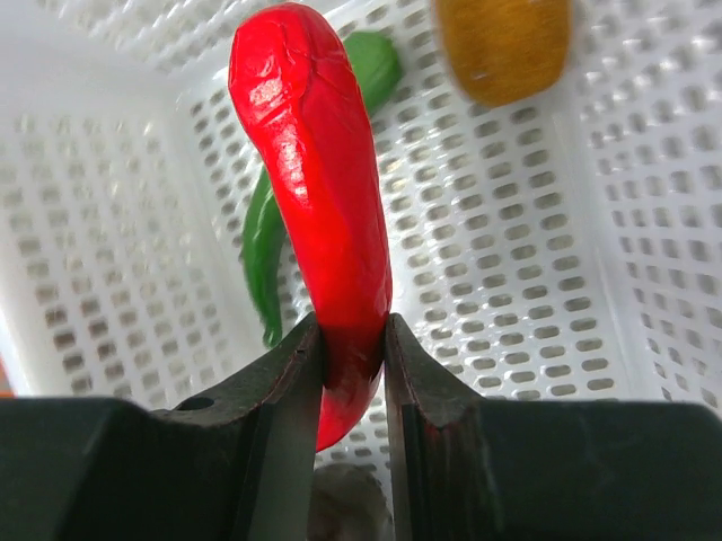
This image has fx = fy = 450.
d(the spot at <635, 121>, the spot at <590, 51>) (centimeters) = 3.1
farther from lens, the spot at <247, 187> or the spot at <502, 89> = spot at <247, 187>
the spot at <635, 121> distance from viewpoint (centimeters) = 13.9
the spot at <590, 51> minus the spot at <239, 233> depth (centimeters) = -9.5
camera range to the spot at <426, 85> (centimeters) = 19.8
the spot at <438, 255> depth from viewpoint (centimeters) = 21.1
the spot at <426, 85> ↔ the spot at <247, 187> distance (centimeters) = 10.8
